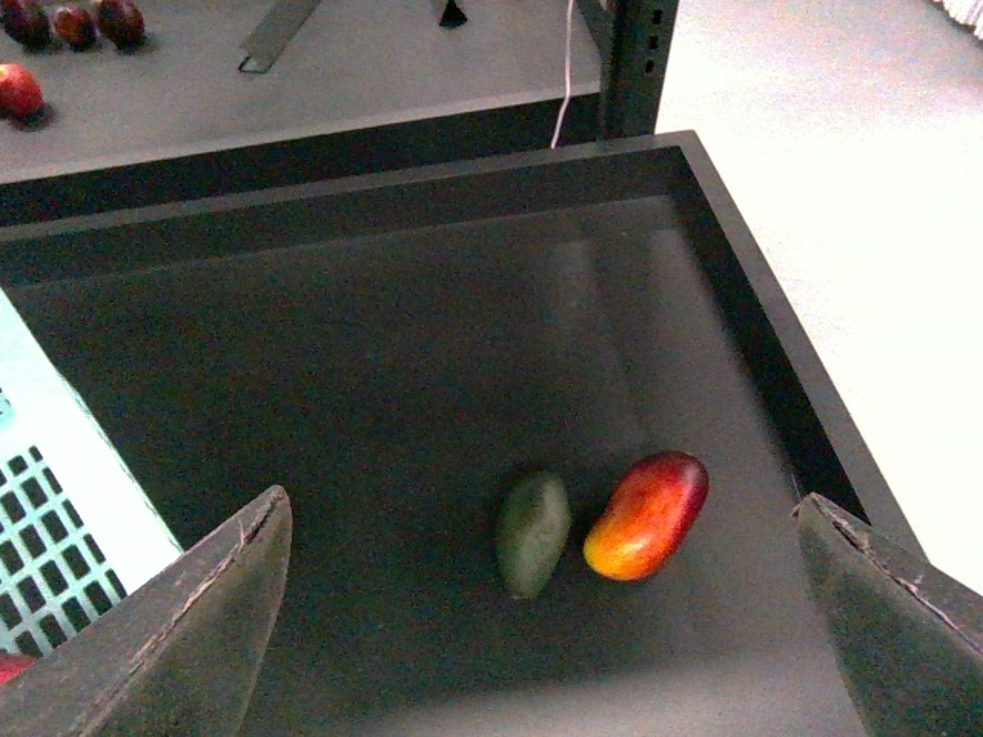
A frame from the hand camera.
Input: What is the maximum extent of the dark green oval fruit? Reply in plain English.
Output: The physical length of the dark green oval fruit comes to roughly 9.3 cm.
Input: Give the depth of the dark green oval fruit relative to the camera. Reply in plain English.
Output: Looking through the camera, the dark green oval fruit is about 43.6 cm away.
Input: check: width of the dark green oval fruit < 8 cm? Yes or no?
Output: Yes
